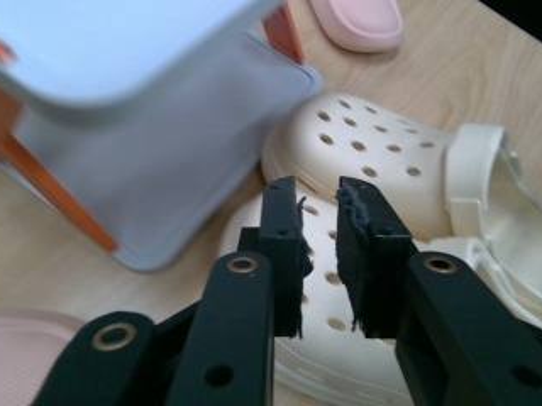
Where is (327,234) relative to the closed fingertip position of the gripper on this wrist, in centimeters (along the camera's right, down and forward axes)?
(2.2, 1.2, 11.3)

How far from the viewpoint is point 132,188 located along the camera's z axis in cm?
26.6

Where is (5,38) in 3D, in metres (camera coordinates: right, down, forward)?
(-0.077, -0.048, 0.108)

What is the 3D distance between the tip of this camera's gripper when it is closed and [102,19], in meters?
0.10

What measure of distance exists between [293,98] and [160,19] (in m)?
0.22

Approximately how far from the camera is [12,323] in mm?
223

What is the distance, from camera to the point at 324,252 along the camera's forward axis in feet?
0.72

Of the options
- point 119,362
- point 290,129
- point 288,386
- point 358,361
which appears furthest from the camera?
point 290,129

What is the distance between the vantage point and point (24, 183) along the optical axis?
0.844 feet

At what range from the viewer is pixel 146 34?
0.12 metres

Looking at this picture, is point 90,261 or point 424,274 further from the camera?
point 90,261

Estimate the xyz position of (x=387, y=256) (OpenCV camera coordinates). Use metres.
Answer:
(0.025, 0.012, 0.078)

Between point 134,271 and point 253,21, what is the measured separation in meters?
0.18

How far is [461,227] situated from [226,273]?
0.19 metres

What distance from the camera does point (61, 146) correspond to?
0.27 meters

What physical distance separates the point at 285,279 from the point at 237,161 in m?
0.22

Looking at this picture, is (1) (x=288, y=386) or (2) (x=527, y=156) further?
(2) (x=527, y=156)

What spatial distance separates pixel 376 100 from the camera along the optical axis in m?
0.36

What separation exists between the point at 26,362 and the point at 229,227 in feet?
0.47

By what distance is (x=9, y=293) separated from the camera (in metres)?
0.23

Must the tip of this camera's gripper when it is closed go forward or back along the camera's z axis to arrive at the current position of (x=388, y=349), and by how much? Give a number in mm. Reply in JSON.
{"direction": "forward", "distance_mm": 84}

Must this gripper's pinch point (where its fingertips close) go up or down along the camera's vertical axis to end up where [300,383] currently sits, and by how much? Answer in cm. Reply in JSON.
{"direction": "down", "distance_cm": 10.1}

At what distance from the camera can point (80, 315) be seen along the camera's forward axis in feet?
0.76

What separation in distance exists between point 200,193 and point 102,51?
16.5 cm

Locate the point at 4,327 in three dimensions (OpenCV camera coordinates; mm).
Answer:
(-159, 74, 222)

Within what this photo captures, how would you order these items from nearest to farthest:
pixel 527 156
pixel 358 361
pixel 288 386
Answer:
pixel 358 361
pixel 288 386
pixel 527 156

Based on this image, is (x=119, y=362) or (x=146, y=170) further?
(x=146, y=170)
